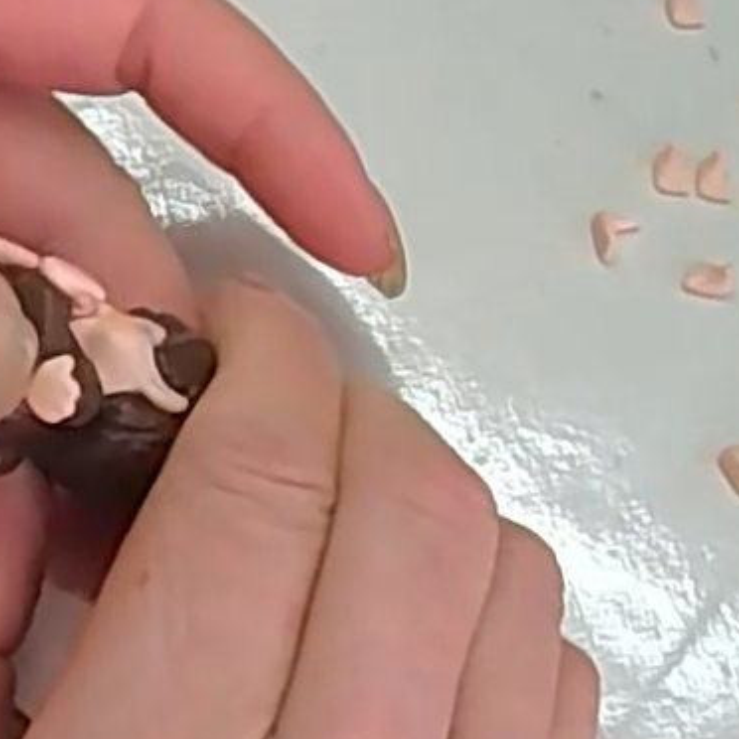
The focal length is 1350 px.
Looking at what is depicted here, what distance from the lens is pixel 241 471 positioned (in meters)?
0.151

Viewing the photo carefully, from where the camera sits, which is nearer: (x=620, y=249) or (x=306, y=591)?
(x=306, y=591)

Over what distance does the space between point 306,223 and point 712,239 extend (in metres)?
0.074

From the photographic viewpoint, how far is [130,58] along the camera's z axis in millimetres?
176

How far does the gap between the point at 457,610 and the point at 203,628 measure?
0.092ft

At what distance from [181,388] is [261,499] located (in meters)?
0.020

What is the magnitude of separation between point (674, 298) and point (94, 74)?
9.5 cm

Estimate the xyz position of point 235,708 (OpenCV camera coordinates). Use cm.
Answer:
(-1.4, 3.5, 14.2)

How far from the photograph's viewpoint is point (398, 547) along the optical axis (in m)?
0.150

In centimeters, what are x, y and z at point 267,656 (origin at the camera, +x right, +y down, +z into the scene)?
(-1.1, 3.1, 14.6)

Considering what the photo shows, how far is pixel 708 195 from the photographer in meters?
0.216

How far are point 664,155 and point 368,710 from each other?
0.369ft

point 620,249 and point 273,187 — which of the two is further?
point 620,249

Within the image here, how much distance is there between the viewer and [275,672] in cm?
14.6

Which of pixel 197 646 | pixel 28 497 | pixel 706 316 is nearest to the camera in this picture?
pixel 197 646

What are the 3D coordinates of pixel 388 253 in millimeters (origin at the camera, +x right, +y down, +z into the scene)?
(3, -15, 179)

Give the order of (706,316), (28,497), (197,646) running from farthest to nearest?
(706,316) > (28,497) > (197,646)

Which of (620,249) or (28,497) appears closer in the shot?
(28,497)

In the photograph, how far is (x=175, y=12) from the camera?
0.566ft

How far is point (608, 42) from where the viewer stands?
0.747 ft

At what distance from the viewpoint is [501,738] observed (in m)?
0.157

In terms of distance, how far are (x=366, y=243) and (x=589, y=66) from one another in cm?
7.0

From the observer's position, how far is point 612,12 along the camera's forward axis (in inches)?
9.02
